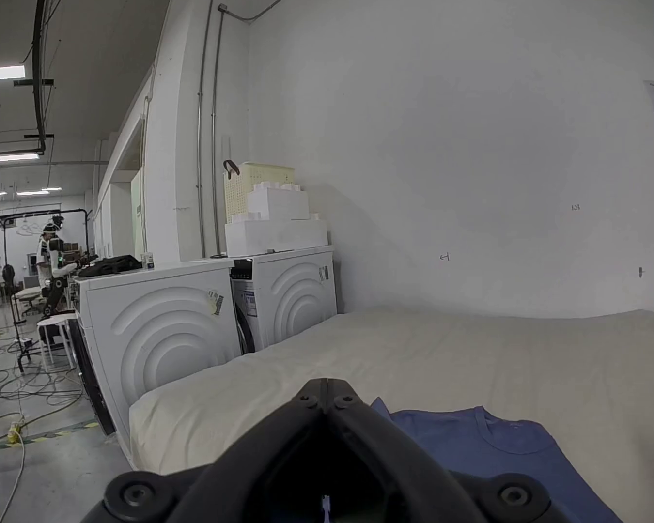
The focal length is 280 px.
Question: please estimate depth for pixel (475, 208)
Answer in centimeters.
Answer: 113.4 cm

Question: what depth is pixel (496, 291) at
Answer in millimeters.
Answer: 1101 mm

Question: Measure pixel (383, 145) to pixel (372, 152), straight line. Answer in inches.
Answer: 3.1 in

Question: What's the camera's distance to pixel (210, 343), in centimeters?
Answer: 91.0 cm

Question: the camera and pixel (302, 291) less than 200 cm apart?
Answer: Yes

